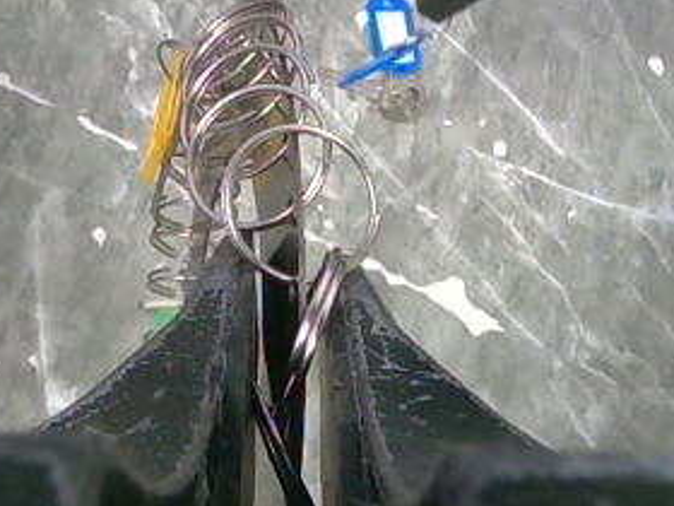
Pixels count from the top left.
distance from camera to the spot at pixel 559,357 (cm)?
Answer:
Maybe 43.9 cm.
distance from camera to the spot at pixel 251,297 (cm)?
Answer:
Maybe 12.5 cm.
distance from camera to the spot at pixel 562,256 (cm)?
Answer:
Maybe 45.4 cm.
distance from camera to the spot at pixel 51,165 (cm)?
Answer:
Maybe 41.4 cm.
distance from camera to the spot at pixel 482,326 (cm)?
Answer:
Maybe 43.6 cm.
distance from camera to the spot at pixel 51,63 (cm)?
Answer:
Maybe 42.7 cm.
